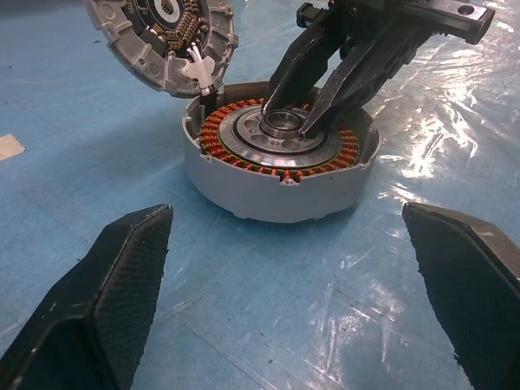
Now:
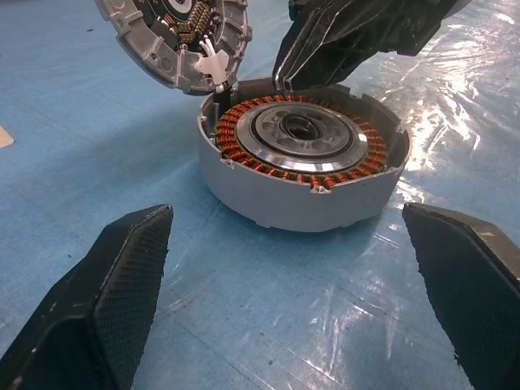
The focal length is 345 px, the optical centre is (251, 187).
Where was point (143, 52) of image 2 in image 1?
[132, 58]
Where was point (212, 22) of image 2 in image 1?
[200, 31]
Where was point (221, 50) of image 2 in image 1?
[207, 56]
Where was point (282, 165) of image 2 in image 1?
[259, 161]
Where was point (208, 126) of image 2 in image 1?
[194, 126]
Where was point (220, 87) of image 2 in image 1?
[206, 90]
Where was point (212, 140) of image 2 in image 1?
[197, 139]
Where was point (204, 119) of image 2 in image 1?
[190, 119]
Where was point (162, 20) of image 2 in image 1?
[151, 29]
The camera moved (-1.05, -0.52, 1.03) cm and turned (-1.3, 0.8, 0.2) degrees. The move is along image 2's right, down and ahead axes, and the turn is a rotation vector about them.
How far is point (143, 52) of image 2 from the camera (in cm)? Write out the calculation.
Same point in image 1: (132, 58)
Lens distortion: small
With the camera's turn undone = (132, 58) rotated by (1.3, -0.8, -0.2) degrees = (125, 49)
Disparity in x = 125 − 143 = -18 px
Pixels from centre = 125 − 251 = -126 px
Depth = (focal length × move right − pixels from centre × move ahead) ÷ disparity = (345 × (-1.05) − (-126) × 1.03) ÷ (-18) = (-362.25 − (-129.78)) ÷ (-18) = -232.47 ÷ (-18) = 12.9 cm
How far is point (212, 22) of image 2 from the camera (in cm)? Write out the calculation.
Same point in image 1: (200, 31)
Lens distortion: small
With the camera's turn undone = (200, 31) rotated by (1.3, -0.8, -0.2) degrees = (194, 21)
Disparity in x = 194 − 212 = -18 px
Pixels from centre = 194 − 251 = -57 px
Depth = (focal length × move right − pixels from centre × move ahead) ÷ disparity = (345 × (-1.05) − (-57) × 1.03) ÷ (-18) = (-362.25 − (-58.71)) ÷ (-18) = -303.54 ÷ (-18) = 16.9 cm
